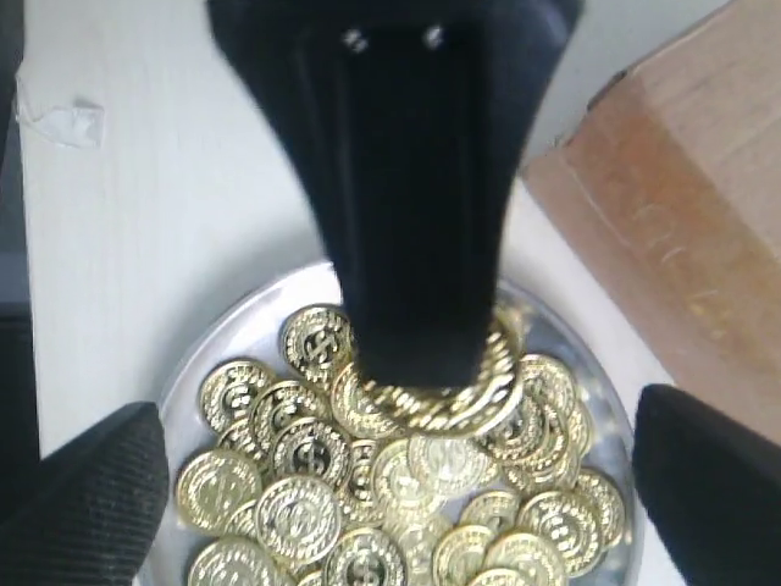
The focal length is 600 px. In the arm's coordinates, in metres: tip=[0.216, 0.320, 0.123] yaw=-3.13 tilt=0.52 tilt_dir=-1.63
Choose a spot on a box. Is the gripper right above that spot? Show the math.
Box: at (682, 206)
Where the gripper would land: (371, 398)
Offset right in the image ≈ 0.096 m
Offset up in the image ≈ 0.066 m
Image right, in the arm's axes = (cos(yaw), sin(yaw)) = (cos(-3.13), sin(-3.13)) = (-1.000, -0.012)
Image up, in the arm's axes = (-sin(yaw), cos(yaw)) = (0.012, -1.000)
Move = offset right × image right + offset up × image up = 0.096 × (-1.000, -0.012) + 0.066 × (0.012, -1.000) = (-0.095, -0.067) m
Target = tip + move = (0.216, 0.320) + (-0.095, -0.067) = (0.121, 0.253) m
Distance to move = √((-0.095)² + (-0.067)²) = 0.116 m
Lined up (within 0.02 m)? 0.116 ≥ 0.02, so no
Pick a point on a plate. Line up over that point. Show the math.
Plate: at (239, 336)
Where the gripper would land: (371, 398)
Offset right in the image ≈ -0.058 m
Offset up in the image ≈ 0.026 m
Image right, in the arm's axes = (cos(yaw), sin(yaw)) = (cos(-3.13), sin(-3.13)) = (-1.000, -0.012)
Image up, in the arm's axes = (-sin(yaw), cos(yaw)) = (0.012, -1.000)
Move = offset right × image right + offset up × image up = -0.058 × (-1.000, -0.012) + 0.026 × (0.012, -1.000) = (0.058, -0.025) m
Target = tip + move = (0.216, 0.320) + (0.058, -0.025) = (0.274, 0.295) m
Distance to move = √(0.058² + (-0.025)²) = 0.063 m
Lined up before moving (within 0.02 m)? 0.063 ≥ 0.02, so no
